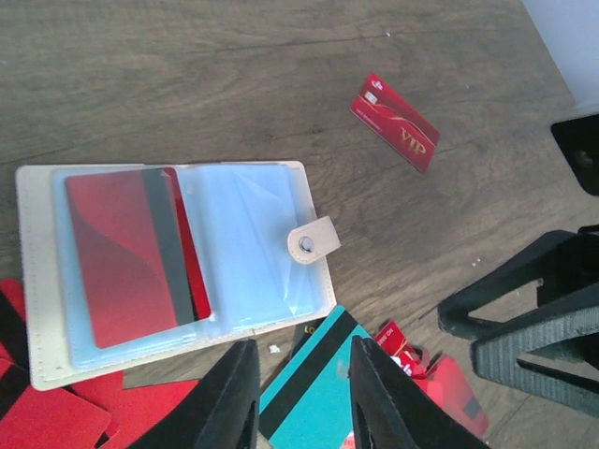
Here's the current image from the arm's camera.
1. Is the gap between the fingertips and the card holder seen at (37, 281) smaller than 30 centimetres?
Yes
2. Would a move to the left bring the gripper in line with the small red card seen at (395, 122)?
No
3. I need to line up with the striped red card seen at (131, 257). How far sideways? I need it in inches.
Left 3.4 inches
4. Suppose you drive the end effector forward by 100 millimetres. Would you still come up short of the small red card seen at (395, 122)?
Yes
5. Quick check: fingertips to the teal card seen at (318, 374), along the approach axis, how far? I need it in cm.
8.8 centimetres
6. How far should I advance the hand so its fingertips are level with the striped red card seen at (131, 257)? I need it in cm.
8.6 centimetres
